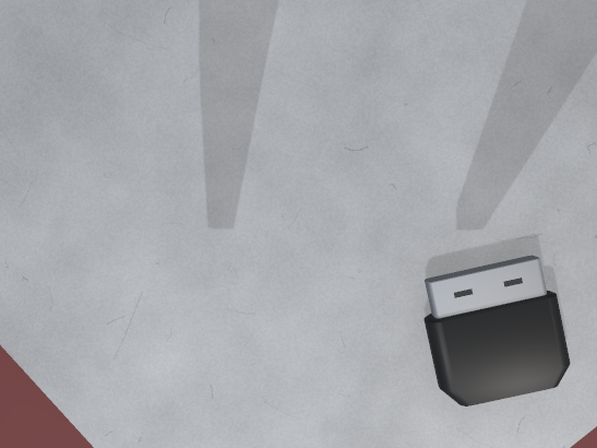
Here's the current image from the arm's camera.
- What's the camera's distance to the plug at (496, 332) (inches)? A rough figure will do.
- 7 in
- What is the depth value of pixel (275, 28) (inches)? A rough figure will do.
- 7 in
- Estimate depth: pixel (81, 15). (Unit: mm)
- 172 mm
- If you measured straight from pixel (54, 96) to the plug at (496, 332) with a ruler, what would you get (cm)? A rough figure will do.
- 15 cm
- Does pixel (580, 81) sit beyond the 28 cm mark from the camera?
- no
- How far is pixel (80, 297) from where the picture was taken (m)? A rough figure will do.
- 0.18 m
